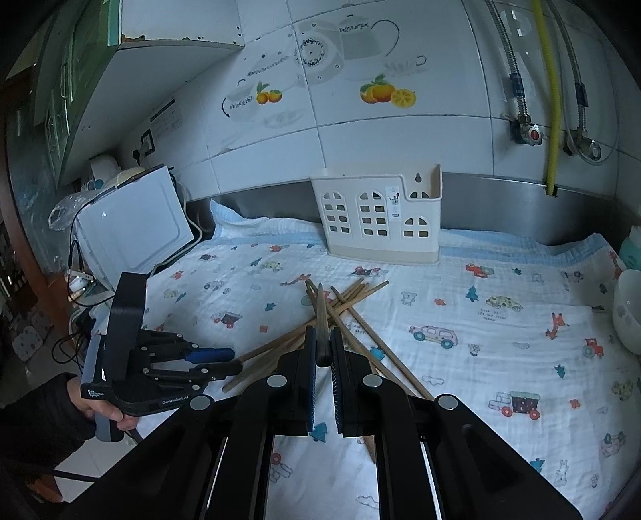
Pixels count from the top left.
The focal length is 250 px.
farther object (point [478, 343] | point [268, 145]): Point [268, 145]
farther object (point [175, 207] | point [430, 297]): Point [175, 207]
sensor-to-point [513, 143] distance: 0.284 meters
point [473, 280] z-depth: 0.298 meters
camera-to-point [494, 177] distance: 0.329 meters
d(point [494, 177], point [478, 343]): 0.302 meters
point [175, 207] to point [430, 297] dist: 0.661 meters
